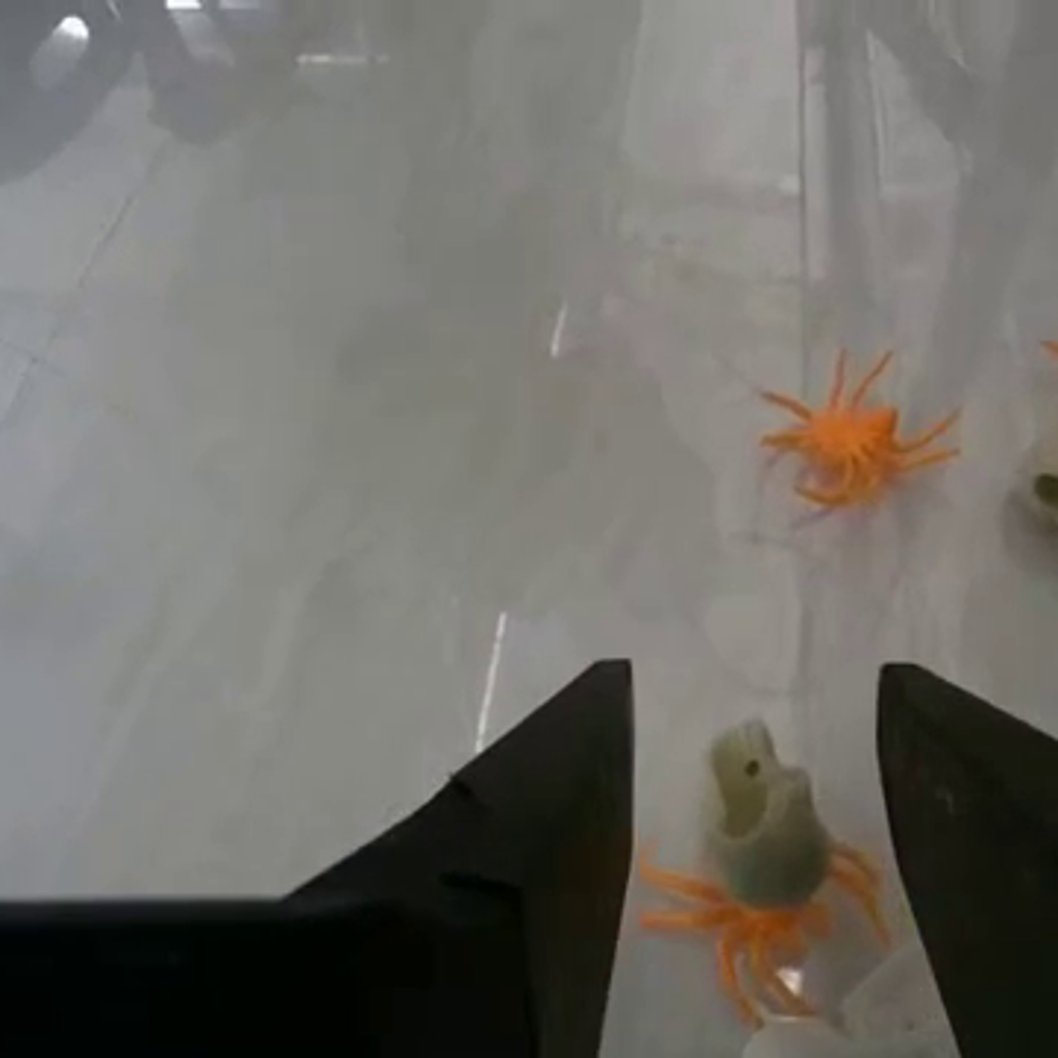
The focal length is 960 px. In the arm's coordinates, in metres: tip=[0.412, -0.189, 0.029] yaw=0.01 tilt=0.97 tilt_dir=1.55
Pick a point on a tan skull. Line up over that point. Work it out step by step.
Tan skull: pixel (759, 815)
Where the gripper would land: (741, 775)
Error right in the picture ≈ 0.002 m
Error up in the picture ≈ -0.006 m
Picture right, in the arm's axes = (cos(yaw), sin(yaw)) = (cos(0.01), sin(0.01)) = (1.000, 0.010)
Picture up, in the arm's axes = (-sin(yaw), cos(yaw)) = (-0.010, 1.000)
Move = error right × picture right + error up × picture up = 0.002 × (1.000, 0.010) + (-0.006) × (-0.010, 1.000) = (0.002, -0.006) m
Goal = tip + move = (0.412, -0.189) + (0.002, -0.006) = (0.414, -0.195) m
Length of the move = √(0.002² + (-0.006)²) = 0.006 m
Lined up before the move (within 0.02 m)? 0.006 < 0.02, so yes
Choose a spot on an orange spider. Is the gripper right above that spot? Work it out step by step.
Orange spider: pixel (736, 927)
Where the gripper would land: (741, 775)
Error right in the picture ≈ -0.001 m
Error up in the picture ≈ -0.018 m
Picture right, in the arm's axes = (cos(yaw), sin(yaw)) = (cos(0.01), sin(0.01)) = (1.000, 0.010)
Picture up, in the arm's axes = (-sin(yaw), cos(yaw)) = (-0.010, 1.000)
Move = error right × picture right + error up × picture up = -0.001 × (1.000, 0.010) + (-0.018) × (-0.010, 1.000) = (-0.001, -0.018) m
Goal = tip + move = (0.412, -0.189) + (-0.001, -0.018) = (0.411, -0.207) m
Length of the move = √((-0.001)² + (-0.018)²) = 0.018 m
Lined up (within 0.02 m)? 0.018 < 0.02, so yes
